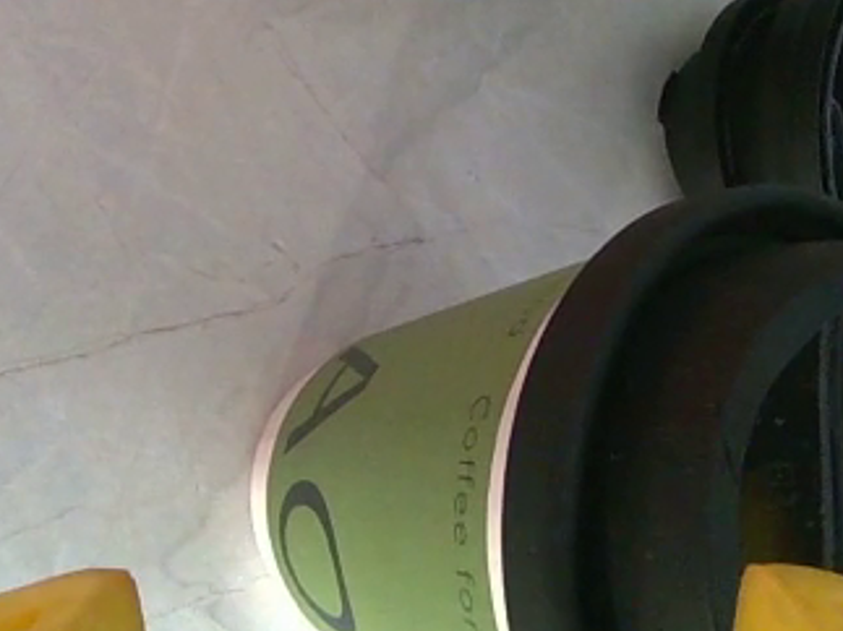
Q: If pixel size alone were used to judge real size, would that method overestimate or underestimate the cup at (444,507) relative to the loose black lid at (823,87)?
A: overestimate
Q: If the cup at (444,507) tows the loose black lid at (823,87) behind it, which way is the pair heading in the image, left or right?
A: left
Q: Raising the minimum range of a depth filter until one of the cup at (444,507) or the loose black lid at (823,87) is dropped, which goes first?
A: the cup
